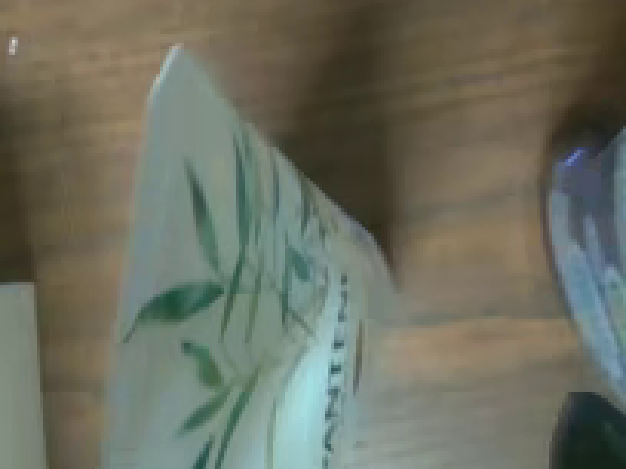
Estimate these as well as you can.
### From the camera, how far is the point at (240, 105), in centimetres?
29.0 centimetres.

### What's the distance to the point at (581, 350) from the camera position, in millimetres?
286 millimetres.

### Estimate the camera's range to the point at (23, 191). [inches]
11.7 inches.

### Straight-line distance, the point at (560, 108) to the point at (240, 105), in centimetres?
9.1 centimetres.

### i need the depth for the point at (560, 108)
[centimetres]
28.4 centimetres.

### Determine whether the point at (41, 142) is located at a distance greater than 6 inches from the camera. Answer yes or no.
Yes.

